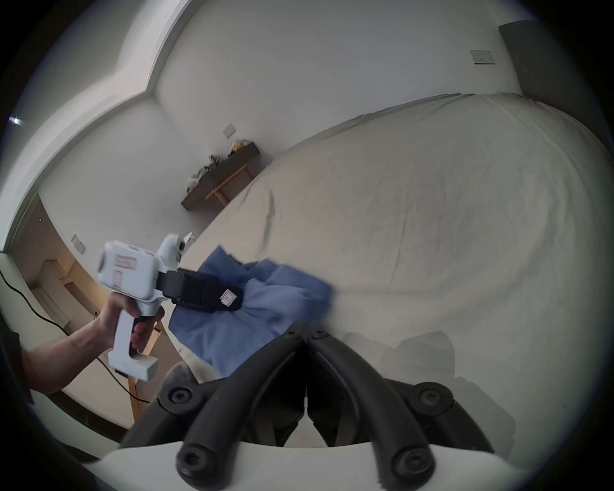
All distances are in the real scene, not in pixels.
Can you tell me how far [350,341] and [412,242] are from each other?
13.3 cm

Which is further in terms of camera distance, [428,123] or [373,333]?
[428,123]

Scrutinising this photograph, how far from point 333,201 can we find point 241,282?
23.0 centimetres

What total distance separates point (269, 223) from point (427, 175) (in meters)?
0.363

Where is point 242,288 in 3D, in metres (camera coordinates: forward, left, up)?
(0.261, 0.099, -0.065)

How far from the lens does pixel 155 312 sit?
0.197 metres

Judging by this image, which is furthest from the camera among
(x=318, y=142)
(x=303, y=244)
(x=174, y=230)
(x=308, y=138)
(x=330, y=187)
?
(x=174, y=230)

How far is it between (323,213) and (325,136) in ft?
2.890

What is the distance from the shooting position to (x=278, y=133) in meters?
1.369

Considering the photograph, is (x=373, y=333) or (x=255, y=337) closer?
(x=373, y=333)

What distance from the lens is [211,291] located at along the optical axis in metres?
0.224

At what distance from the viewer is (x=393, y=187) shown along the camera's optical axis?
28.6cm

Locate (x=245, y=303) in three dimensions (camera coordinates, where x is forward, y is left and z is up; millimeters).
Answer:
(242, 88, -82)

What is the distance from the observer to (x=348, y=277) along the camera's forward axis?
21.2 centimetres

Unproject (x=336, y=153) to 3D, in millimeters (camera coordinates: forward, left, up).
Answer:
(600, -106, 336)

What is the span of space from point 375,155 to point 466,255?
370 mm

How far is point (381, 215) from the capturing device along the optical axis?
25.5 cm

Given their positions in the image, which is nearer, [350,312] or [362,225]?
[350,312]

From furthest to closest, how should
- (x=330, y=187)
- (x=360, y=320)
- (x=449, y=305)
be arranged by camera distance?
(x=330, y=187)
(x=360, y=320)
(x=449, y=305)

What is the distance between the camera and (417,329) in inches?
5.13

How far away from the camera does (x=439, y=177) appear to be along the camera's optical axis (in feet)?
0.781

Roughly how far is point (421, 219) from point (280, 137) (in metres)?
1.545

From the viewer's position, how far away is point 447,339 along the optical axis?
0.355ft
